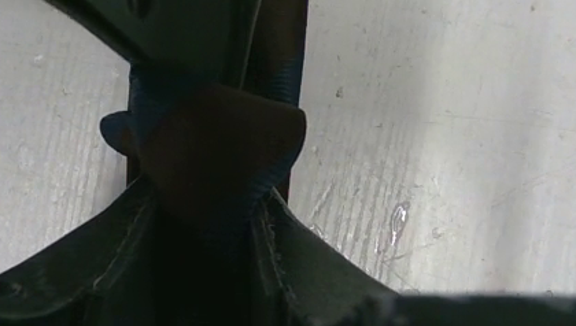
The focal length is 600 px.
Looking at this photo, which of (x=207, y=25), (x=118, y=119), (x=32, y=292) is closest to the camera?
(x=32, y=292)

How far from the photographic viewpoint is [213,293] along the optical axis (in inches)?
5.14

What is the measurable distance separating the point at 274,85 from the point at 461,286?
7.5 cm

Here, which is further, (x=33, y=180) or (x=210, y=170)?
(x=33, y=180)

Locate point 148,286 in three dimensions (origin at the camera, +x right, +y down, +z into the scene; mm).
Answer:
(-24, 21, 102)

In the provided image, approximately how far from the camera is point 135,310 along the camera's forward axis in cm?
8.7

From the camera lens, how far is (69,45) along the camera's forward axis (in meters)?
0.152

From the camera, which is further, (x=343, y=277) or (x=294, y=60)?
(x=294, y=60)

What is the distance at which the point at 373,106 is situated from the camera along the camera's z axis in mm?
164

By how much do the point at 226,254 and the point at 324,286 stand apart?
0.054 meters

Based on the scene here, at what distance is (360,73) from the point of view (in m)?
0.164

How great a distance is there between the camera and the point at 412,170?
166 millimetres

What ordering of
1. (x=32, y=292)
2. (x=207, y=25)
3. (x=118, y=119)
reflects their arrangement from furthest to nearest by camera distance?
(x=118, y=119), (x=207, y=25), (x=32, y=292)

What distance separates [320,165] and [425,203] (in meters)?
0.031

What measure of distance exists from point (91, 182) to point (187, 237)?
0.042m

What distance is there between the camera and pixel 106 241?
9.3 centimetres

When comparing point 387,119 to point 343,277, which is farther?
point 387,119

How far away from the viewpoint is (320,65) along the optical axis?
0.162 meters

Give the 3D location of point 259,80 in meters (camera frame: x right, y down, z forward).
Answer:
(-0.007, -0.021, 0.149)

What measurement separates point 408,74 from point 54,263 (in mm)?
112

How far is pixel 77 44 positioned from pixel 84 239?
0.077 meters

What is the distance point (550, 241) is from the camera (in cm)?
17.2

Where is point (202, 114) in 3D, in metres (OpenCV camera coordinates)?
(-0.018, -0.010, 0.123)
